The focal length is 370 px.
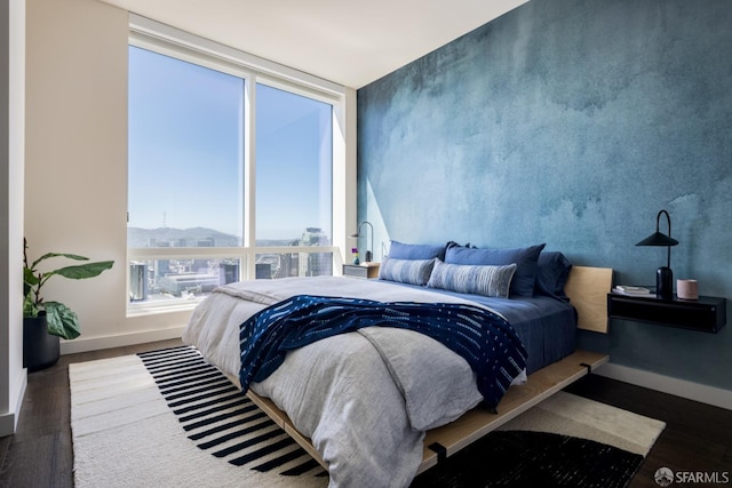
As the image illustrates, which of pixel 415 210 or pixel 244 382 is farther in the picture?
pixel 415 210

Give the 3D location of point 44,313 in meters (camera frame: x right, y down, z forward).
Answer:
(-2.47, 0.53, 2.85)

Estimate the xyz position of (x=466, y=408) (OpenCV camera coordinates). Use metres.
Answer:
(0.46, 0.76, 1.70)

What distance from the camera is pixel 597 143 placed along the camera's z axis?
2.86m

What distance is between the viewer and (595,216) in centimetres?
288

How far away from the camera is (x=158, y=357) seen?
3150mm

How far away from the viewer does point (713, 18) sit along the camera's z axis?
2359 millimetres

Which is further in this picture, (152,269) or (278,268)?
(278,268)

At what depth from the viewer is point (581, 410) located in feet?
7.32

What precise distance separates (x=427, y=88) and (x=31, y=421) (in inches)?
171

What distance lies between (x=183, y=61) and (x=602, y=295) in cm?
458

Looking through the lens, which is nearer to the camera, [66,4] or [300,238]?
[66,4]

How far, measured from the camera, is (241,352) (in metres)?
2.14

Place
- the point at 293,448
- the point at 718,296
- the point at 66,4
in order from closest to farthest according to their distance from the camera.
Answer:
1. the point at 293,448
2. the point at 718,296
3. the point at 66,4

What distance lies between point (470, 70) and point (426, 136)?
81 centimetres

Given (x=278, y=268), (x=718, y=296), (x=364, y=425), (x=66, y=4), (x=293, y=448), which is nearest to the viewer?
(x=364, y=425)

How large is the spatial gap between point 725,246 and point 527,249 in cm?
115

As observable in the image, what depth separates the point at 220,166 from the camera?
14.1 feet

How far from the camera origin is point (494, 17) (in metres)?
3.53

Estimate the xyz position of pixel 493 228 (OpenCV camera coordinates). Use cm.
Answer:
(122, -15, 356)

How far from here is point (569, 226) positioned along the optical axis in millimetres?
3035

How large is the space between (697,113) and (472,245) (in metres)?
1.91

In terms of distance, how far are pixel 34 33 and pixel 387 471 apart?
424cm
